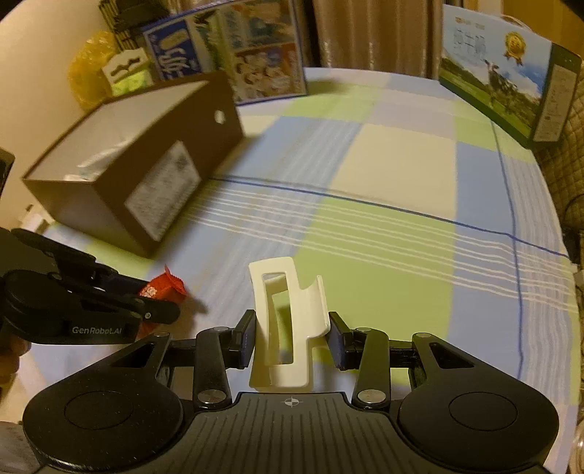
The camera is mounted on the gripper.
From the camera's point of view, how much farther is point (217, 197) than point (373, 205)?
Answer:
approx. 0.047 m
